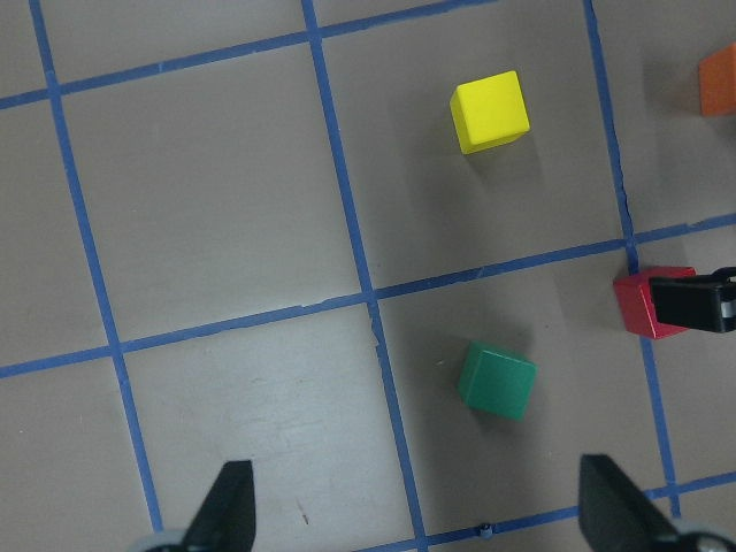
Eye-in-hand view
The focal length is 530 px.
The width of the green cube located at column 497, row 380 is 5.9 centimeters.
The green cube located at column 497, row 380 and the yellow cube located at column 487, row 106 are 22.4 centimeters apart.
